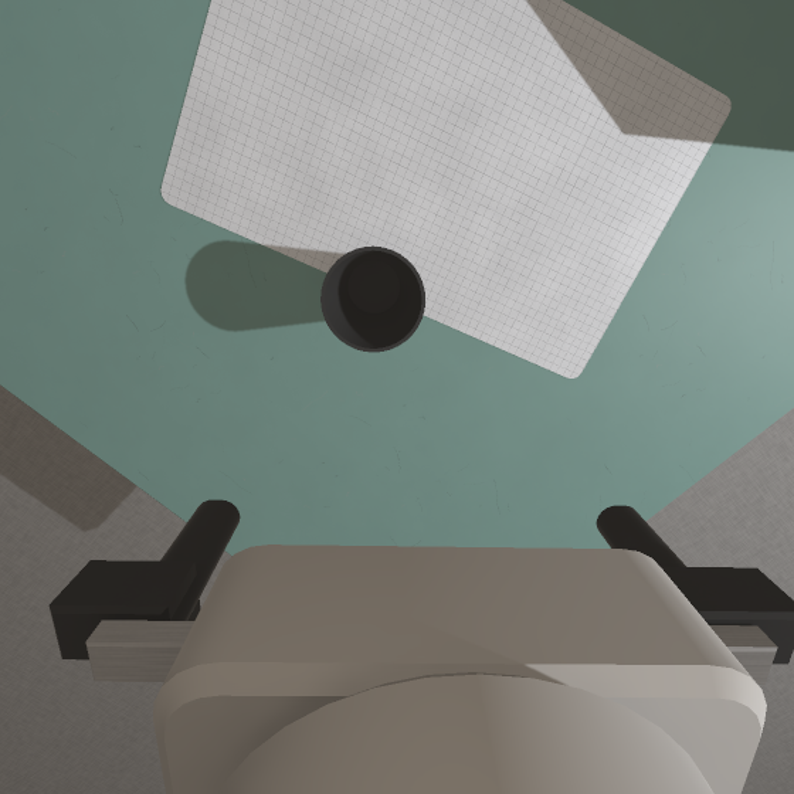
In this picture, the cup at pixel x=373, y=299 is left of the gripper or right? left
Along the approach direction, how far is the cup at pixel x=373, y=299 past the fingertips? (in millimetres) roughly 363 mm
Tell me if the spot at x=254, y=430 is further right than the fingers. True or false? false
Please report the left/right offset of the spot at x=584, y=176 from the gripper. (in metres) right by 0.173 m
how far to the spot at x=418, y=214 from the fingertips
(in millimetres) roughly 379 mm
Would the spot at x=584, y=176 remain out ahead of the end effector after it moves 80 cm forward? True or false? false
